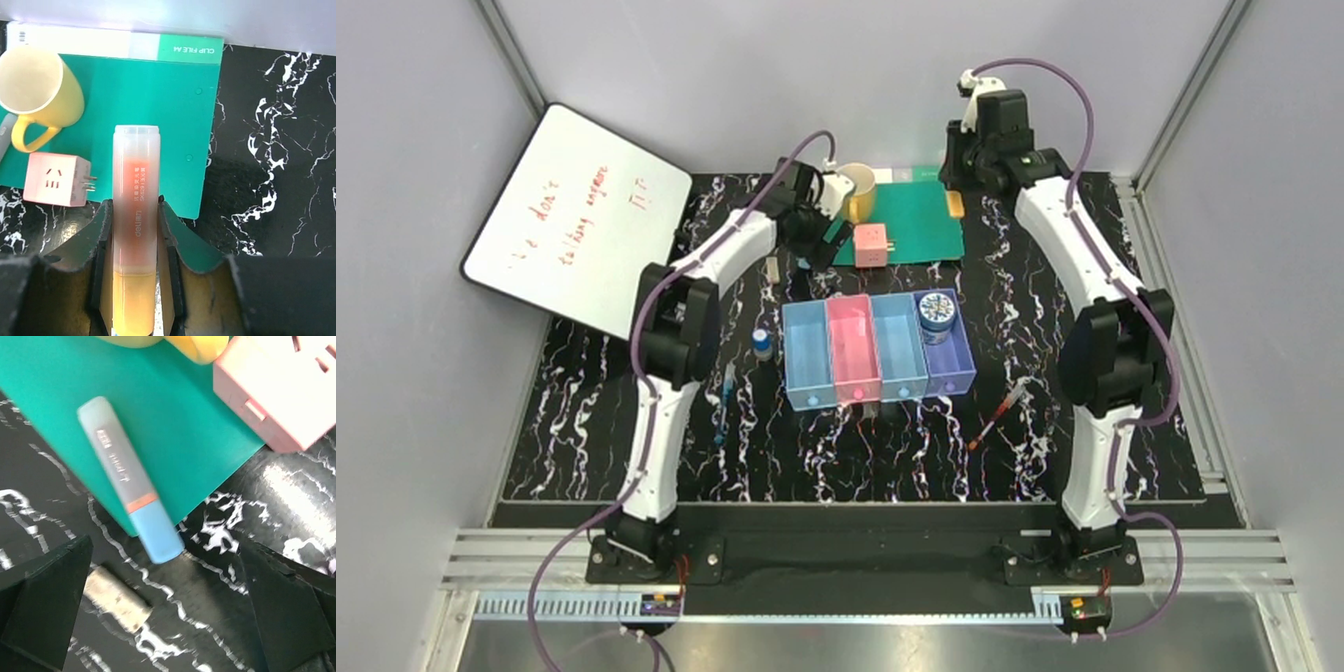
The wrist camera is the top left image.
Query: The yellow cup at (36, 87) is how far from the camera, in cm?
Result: 34.6 cm
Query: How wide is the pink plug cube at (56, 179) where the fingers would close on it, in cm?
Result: 7.7 cm
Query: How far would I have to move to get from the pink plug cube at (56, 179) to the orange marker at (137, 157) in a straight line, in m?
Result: 0.206 m
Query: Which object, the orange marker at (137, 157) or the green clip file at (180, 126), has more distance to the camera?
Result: The green clip file
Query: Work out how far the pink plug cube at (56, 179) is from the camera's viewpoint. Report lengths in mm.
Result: 317 mm
